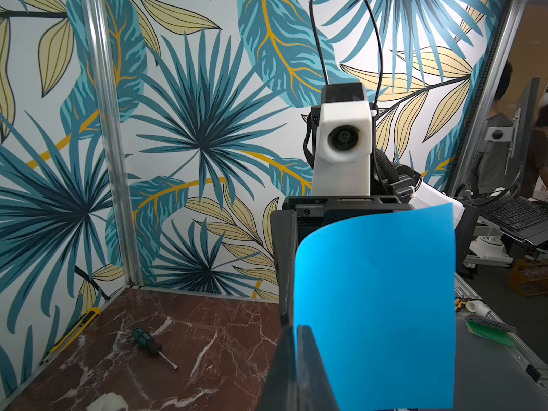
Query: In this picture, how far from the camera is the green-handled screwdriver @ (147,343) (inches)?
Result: 24.2
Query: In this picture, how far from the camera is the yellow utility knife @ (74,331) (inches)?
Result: 26.3
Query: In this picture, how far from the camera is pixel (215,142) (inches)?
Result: 27.8
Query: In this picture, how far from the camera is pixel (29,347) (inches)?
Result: 22.7
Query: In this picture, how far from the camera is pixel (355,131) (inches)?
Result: 5.7
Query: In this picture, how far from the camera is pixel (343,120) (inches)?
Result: 5.5
